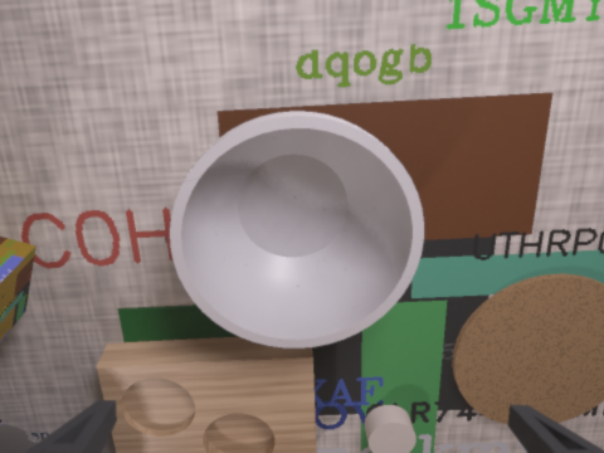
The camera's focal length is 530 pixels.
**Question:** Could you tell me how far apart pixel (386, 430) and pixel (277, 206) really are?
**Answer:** ~6 inches

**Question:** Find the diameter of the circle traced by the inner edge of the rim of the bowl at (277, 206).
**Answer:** ~4 inches

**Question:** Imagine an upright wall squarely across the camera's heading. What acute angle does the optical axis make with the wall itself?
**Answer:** ~23 deg

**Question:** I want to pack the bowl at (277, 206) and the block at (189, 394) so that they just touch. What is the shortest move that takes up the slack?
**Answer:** ~1 inch

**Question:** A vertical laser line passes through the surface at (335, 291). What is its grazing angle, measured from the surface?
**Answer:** ~30 deg

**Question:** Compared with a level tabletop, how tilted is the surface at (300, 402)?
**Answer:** ~0 deg

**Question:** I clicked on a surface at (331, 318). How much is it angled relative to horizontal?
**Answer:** ~83 deg

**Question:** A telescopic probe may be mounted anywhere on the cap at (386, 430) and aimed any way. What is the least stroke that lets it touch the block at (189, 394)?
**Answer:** ~1 inch

